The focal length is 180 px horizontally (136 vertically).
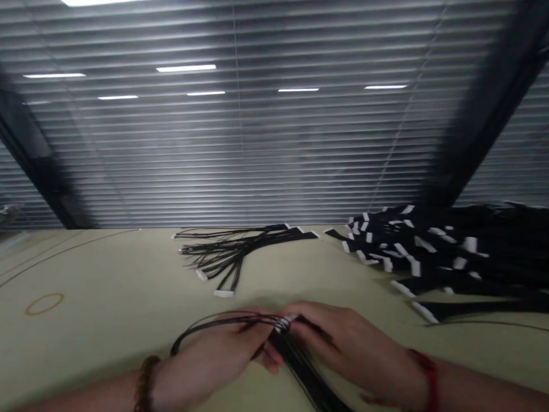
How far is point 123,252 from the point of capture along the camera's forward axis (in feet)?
1.163

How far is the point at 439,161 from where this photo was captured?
55.8 cm

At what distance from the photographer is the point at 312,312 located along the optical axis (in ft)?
0.658

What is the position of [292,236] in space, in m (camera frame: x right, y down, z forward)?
(0.041, 0.103, 0.474)

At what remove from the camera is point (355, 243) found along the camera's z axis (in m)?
0.425

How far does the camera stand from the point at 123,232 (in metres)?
0.445

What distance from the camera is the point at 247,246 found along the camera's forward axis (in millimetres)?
417

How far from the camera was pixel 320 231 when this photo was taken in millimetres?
513

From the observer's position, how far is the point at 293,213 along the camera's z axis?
0.580 metres

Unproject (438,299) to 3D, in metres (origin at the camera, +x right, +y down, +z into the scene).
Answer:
(0.234, 0.182, 0.313)

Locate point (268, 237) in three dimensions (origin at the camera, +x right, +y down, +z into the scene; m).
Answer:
(-0.017, 0.108, 0.462)

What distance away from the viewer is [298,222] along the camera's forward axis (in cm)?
55.0
